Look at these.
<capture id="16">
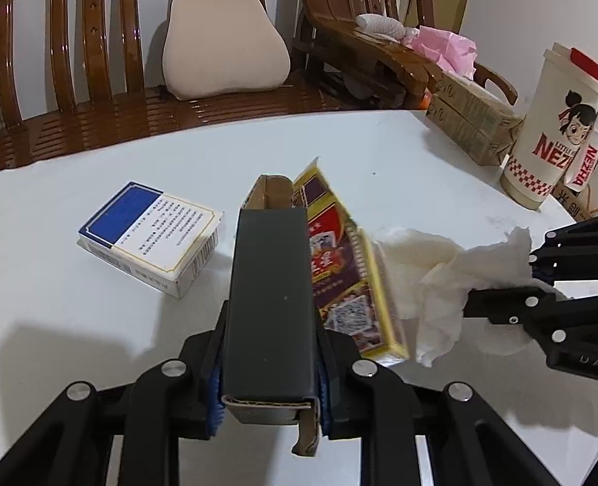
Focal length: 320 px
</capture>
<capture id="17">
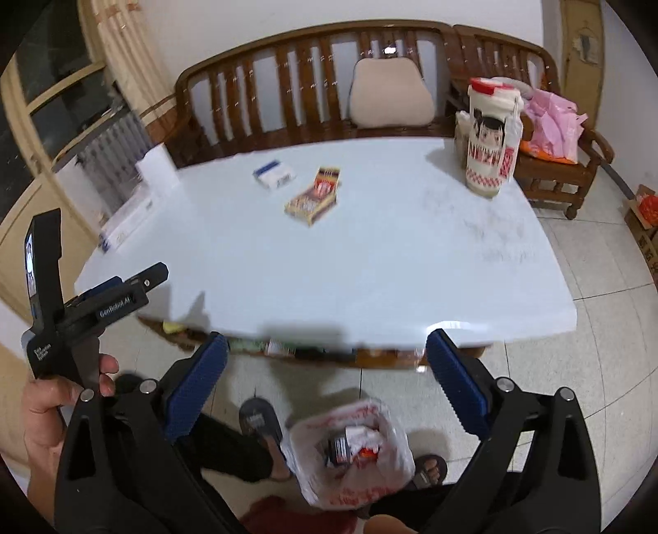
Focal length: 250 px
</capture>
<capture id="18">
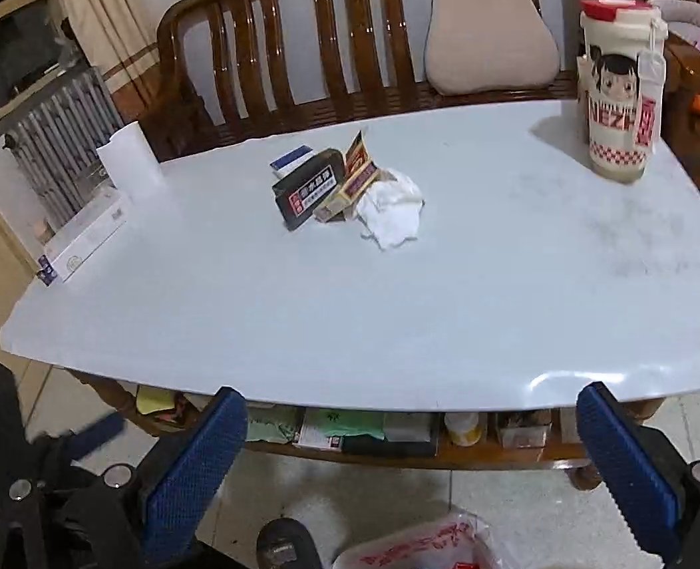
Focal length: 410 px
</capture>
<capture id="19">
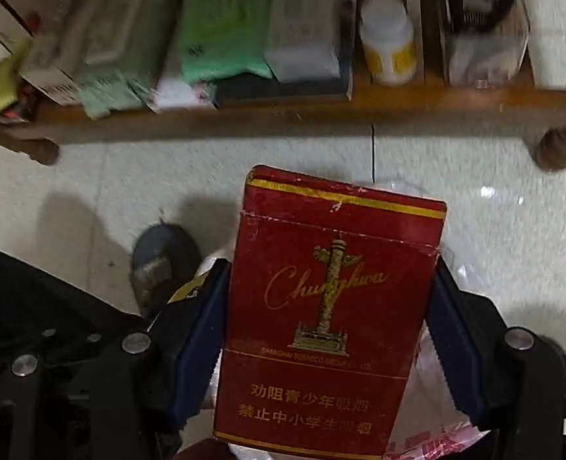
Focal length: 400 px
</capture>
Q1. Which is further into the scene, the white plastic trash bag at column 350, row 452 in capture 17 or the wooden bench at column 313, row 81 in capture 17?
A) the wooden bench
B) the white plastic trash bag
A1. A

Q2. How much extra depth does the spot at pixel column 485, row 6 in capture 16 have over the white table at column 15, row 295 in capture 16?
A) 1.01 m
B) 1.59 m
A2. B

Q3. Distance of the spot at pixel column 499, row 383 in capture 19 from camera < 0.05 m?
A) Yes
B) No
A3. B

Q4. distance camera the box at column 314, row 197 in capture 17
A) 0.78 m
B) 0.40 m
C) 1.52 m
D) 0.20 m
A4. B

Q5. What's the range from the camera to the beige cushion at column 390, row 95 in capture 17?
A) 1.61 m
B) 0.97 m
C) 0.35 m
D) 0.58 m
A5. B

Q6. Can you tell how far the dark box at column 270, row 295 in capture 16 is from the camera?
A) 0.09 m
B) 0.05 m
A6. A

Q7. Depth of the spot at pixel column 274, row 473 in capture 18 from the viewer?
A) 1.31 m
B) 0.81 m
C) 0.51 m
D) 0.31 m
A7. B

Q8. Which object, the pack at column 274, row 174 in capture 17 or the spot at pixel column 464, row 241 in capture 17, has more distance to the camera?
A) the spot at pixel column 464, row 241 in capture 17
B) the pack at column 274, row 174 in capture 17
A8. B

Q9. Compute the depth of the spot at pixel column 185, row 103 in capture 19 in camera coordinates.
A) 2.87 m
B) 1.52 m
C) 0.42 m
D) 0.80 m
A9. C

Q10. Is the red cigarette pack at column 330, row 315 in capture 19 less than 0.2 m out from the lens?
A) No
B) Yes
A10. B

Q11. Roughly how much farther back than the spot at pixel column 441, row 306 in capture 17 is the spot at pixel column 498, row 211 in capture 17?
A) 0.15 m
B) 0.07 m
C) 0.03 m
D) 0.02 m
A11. B

